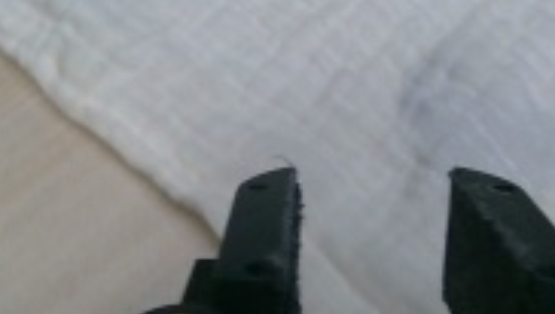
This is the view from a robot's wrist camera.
depth of the point at x=513, y=25
(Unit: m)
Answer:
0.201 m
farther from camera: the point at x=19, y=19 or the point at x=532, y=236?
Answer:
The point at x=19, y=19
The point at x=422, y=50 — depth, in m?
Answer:
0.196 m
What depth would a depth sensor at the camera report for the point at x=56, y=291, in m?
Answer:
0.159 m
